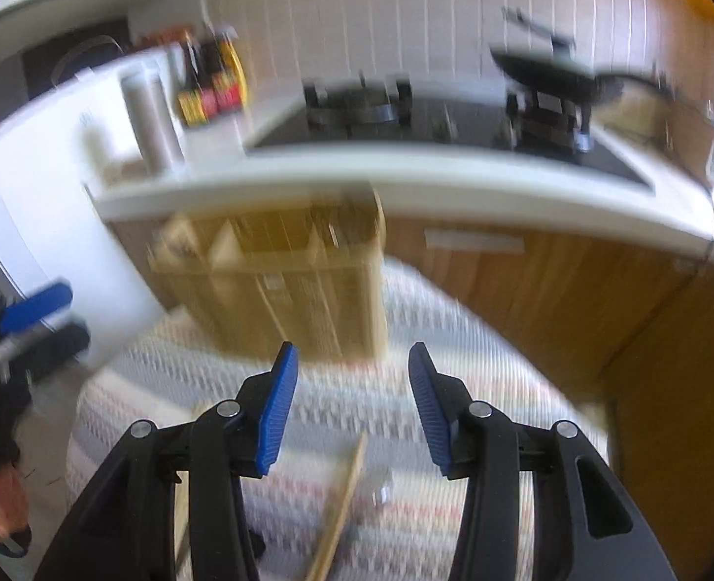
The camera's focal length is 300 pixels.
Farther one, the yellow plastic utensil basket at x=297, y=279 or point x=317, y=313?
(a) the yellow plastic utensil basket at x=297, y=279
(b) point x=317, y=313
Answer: b
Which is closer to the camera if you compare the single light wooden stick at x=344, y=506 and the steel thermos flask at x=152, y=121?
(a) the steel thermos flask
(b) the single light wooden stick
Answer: b
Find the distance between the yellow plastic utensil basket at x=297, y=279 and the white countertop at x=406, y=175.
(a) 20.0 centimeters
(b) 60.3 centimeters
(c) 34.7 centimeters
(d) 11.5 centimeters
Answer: a
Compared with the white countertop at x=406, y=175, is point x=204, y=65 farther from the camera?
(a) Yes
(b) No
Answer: a
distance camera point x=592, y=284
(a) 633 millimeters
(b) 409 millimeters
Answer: b
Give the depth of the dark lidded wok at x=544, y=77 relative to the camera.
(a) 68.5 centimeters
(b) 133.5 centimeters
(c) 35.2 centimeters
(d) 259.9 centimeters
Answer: c
